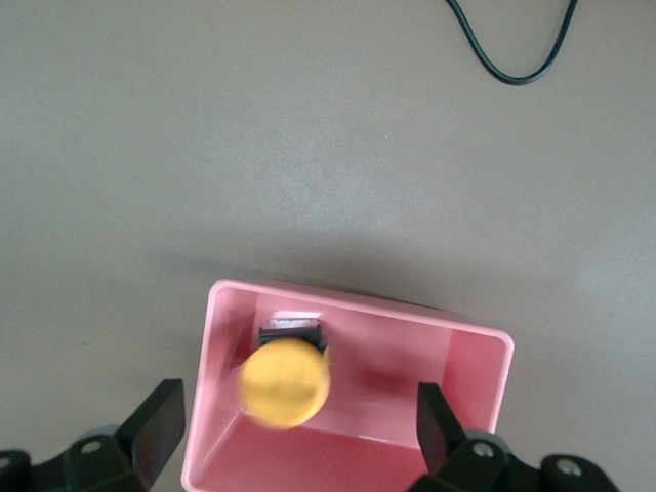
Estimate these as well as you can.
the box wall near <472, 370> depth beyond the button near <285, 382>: 3.6cm.
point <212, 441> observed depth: 21.7cm.
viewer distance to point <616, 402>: 24.9cm.
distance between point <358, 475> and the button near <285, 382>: 9.4cm.
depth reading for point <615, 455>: 25.1cm.
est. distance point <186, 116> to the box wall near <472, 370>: 23.0cm.
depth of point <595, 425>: 25.1cm.
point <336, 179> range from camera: 24.9cm.
